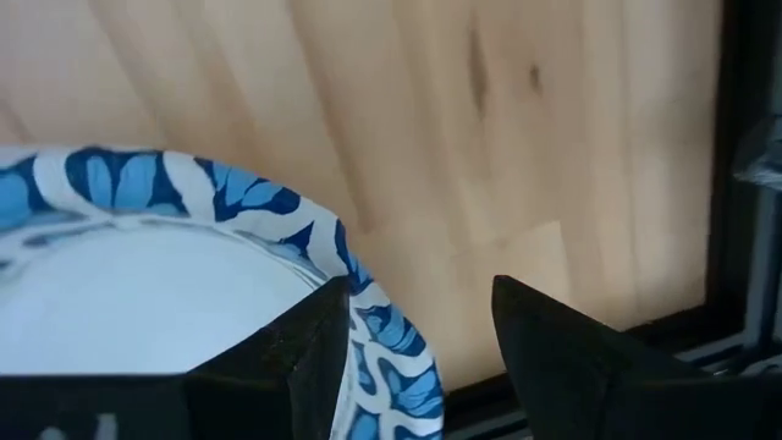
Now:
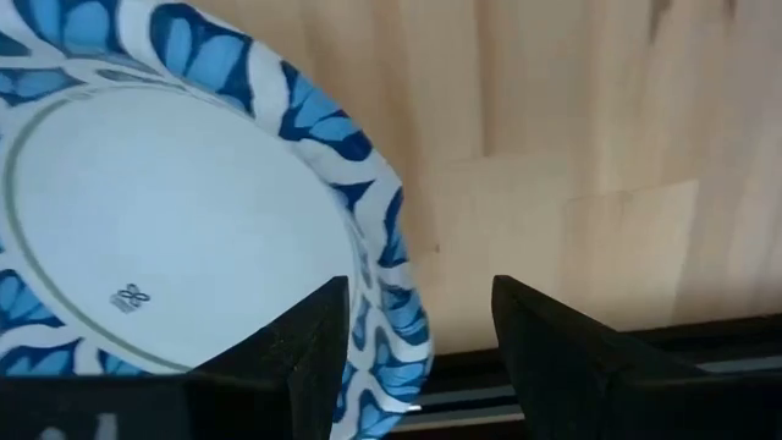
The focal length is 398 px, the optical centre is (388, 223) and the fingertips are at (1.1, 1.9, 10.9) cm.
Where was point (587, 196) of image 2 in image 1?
[467, 249]
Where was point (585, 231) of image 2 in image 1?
[475, 279]
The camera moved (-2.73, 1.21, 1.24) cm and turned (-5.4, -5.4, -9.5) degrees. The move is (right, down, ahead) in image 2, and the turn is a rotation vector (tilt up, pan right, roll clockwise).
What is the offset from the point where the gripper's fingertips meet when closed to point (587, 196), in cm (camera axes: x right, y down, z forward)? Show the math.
Match in image 1: (467, 249)
Lens distortion: small
Corrected for the turn = (467, 249) rotated by (5.4, 5.4, 9.5) degrees = (504, 228)
Disparity in x = 504 − 587 = -83 px
Pixels from centre = 504 − 388 = 116 px
Depth = (focal length × move right − pixels from centre × move ahead) ÷ disparity = (398 × (-2.73) − 116 × 1.24) ÷ (-83) = (-1086.54 − 143.84) ÷ (-83) = -1230.38 ÷ (-83) = 14.8 cm
Right of the camera = (x − centre x) × depth ÷ focal length = (587 − 388) × 14.8 ÷ 398 = 7.4 cm
Down from the camera = (y − centre y) × depth ÷ focal length = (196 − 223) × 14.8 ÷ 398 = -1.0 cm
From the fingertips = (right, down, depth) − fingertips = (7.4, -1.0, 14.8) − (1.1, 1.9, 10.9) = (6.3, -2.9, 3.9) cm
Would the fingertips close on that exact spot? no
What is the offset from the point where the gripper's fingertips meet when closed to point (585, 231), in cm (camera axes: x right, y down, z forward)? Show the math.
Match in image 1: (475, 279)
Lens distortion: small
Corrected for the turn = (475, 279) rotated by (5.4, 5.4, 9.5) degrees = (506, 259)
Disparity in x = 506 − 585 = -79 px
Pixels from centre = 506 − 388 = 118 px
Depth = (focal length × move right − pixels from centre × move ahead) ÷ disparity = (398 × (-2.73) − 118 × 1.24) ÷ (-79) = (-1086.54 − 146.32) ÷ (-79) = -1232.86 ÷ (-79) = 15.6 cm
Right of the camera = (x − centre x) × depth ÷ focal length = (585 − 388) × 15.6 ÷ 398 = 7.7 cm
Down from the camera = (y − centre y) × depth ÷ focal length = (231 − 223) × 15.6 ÷ 398 = 0.3 cm
From the fingertips = (right, down, depth) − fingertips = (7.7, 0.3, 15.6) − (1.1, 1.9, 10.9) = (6.6, -1.6, 4.7) cm
Would the fingertips close on that exact spot? no
